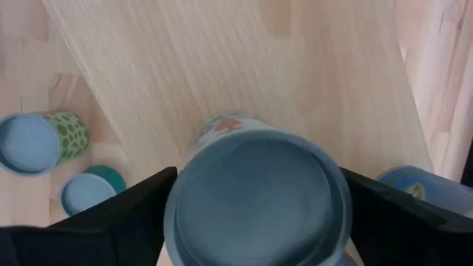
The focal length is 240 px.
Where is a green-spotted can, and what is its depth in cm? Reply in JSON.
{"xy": [45, 139], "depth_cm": 23.9}
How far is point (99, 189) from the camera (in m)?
0.278
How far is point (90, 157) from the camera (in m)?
0.297
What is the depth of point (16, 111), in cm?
27.9
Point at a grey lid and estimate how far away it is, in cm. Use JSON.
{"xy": [30, 147], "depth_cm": 23.9}
